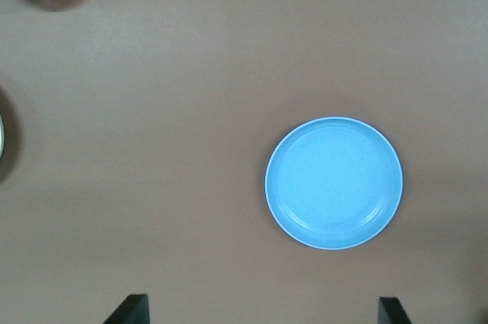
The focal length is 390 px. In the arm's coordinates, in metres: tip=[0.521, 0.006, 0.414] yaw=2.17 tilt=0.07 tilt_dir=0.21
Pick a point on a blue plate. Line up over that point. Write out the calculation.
Blue plate: pixel (334, 171)
Going straight down, the gripper lands at: (290, 156)
Gap right in the picture: about 0.065 m
Gap up in the picture: about -0.024 m
Picture right, in the arm's axes = (cos(yaw), sin(yaw)) = (cos(2.17), sin(2.17)) = (-0.564, 0.826)
Picture up, in the arm's axes = (-sin(yaw), cos(yaw)) = (-0.826, -0.564)
Move = gap right * picture right + gap up * picture up = 0.065 * (-0.564, 0.826) + (-0.024) * (-0.826, -0.564) = (-0.017, 0.067) m
New position = tip + move = (0.521, 0.006) + (-0.017, 0.067) = (0.504, 0.073) m
Distance to move = sqrt((-0.017)^2 + 0.067^2) = 0.069 m
Lined up before moving (within 0.02 m)? 0.069 >= 0.02, so no
